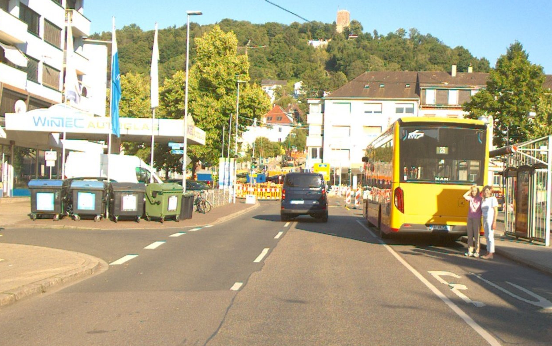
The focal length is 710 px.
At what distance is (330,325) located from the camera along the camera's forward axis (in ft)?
26.1

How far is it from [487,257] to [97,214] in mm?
16207

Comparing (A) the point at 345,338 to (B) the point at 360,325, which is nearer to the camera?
(A) the point at 345,338

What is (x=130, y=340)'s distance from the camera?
730cm

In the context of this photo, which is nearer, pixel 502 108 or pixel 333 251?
pixel 333 251

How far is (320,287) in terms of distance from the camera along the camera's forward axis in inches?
445

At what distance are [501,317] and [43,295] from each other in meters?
6.61

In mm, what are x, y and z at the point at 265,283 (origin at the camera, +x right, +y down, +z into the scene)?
(-162, 1684, 11394)

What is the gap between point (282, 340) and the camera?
7219 mm

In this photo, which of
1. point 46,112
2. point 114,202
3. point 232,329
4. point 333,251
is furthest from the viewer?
point 46,112

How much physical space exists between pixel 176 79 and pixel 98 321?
176ft

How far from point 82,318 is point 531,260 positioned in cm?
972

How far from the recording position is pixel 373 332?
24.9 feet

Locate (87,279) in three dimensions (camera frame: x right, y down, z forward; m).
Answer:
(-3.24, 1.74, 12.52)

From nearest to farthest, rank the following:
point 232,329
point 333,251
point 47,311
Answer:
1. point 232,329
2. point 47,311
3. point 333,251

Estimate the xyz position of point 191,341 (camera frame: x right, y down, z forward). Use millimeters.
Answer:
(-841, 1594, 7148)

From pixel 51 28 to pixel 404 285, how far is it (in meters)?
40.9

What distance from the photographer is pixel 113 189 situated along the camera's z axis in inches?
1071

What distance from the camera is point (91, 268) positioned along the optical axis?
13.5m

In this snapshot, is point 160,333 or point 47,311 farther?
point 47,311

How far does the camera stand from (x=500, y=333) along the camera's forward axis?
764cm

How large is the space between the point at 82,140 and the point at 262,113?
19.9m

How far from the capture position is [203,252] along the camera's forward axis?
16.6 metres
